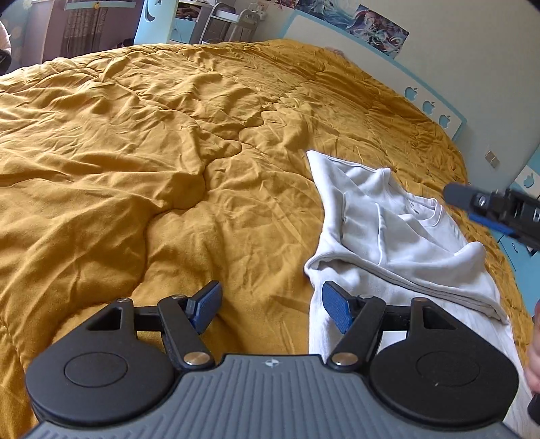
(1) Where along the depth axis is the surface at (126, 283), counting from the camera? Tell me briefly.
Solution: The camera sees the surface at (126, 283) at a depth of 0.13 m.
(2) What depth would a depth sensor at the camera report for the surface at (383, 124)? Tell me briefly.
Solution: Along the camera's viewing axis, the surface at (383, 124) is 1.22 m out.
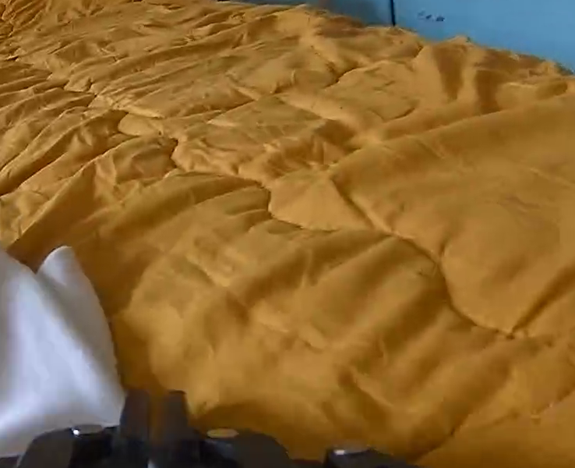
(3) Where along the depth axis is the surface at (23, 45), counting from the camera? Tell me briefly.
Solution: The camera sees the surface at (23, 45) at a depth of 1.04 m.
(4) What depth would a depth sensor at the camera report for the surface at (45, 17)? Tell me briefly.
Solution: Along the camera's viewing axis, the surface at (45, 17) is 1.23 m out.
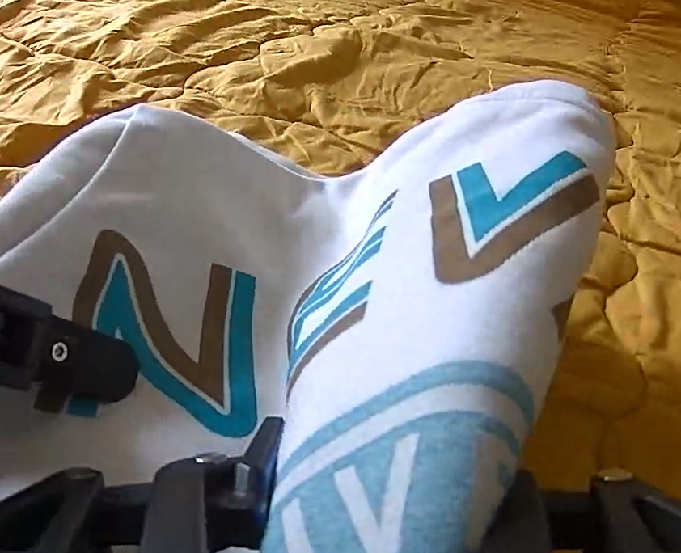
(5) Where along the depth axis is the surface at (113, 339), counting from the camera? Tell me briefly.
Solution: The camera sees the surface at (113, 339) at a depth of 0.14 m.
(6) What depth would a depth sensor at the camera report for the surface at (36, 358)? Tell me briefly.
Solution: Along the camera's viewing axis, the surface at (36, 358) is 0.12 m out.
